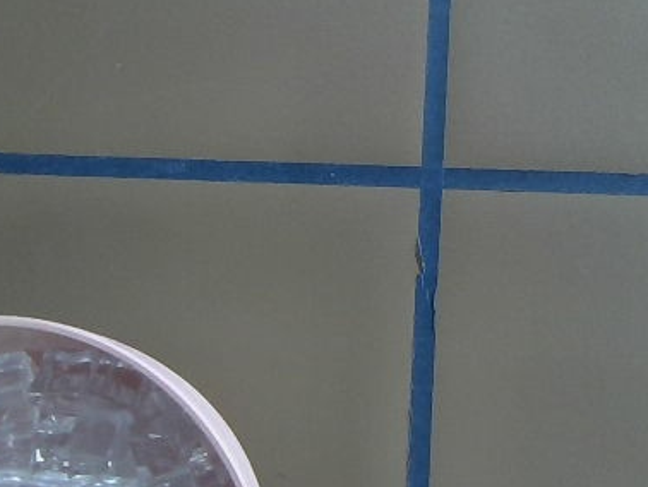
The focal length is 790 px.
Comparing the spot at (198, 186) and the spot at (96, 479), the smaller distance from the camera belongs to the spot at (96, 479).
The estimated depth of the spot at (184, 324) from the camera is 38 centimetres.
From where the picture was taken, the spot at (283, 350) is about 37 centimetres away.
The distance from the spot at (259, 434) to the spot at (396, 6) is 21 centimetres.
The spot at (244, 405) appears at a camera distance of 37 centimetres.
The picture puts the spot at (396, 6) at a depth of 37 centimetres.
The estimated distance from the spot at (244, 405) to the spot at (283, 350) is 3 centimetres.
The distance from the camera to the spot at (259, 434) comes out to 37 centimetres.
